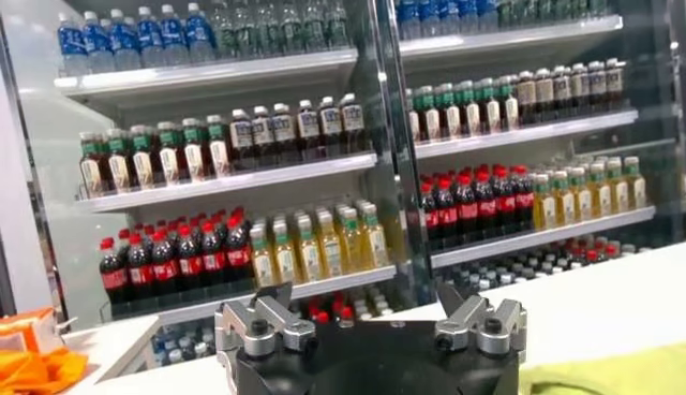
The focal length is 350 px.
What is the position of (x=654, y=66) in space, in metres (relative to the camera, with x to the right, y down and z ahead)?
(1.070, -0.470, 1.206)

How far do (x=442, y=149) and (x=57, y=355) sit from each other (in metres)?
1.081

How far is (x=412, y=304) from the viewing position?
1.068 meters

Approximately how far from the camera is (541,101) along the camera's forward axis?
4.078 ft

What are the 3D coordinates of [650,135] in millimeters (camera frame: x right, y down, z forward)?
(1098, -241, 1253)

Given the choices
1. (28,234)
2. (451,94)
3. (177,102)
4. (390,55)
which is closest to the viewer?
(390,55)

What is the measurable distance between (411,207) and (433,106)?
38.6 cm

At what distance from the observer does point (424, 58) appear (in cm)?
126.2

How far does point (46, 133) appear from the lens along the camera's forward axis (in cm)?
95.5

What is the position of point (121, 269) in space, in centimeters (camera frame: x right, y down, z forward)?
(-64.5, 19.4, 102.0)

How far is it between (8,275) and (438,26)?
201.0cm

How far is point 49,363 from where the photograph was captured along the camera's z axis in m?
0.579

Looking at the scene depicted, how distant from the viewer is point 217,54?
1.114 m

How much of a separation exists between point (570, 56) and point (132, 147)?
1710 millimetres

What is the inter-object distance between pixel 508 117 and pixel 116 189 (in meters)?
1.291

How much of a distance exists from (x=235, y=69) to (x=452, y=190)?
810 mm

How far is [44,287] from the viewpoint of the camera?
1538 millimetres

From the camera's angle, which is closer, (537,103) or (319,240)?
(319,240)

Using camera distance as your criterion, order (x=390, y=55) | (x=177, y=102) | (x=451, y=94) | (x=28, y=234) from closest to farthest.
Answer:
(x=390, y=55)
(x=451, y=94)
(x=177, y=102)
(x=28, y=234)

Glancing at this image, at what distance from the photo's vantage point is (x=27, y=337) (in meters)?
0.616

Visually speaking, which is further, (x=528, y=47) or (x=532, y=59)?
(x=532, y=59)

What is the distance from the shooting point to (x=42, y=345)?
0.630 metres

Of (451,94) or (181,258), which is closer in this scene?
(181,258)
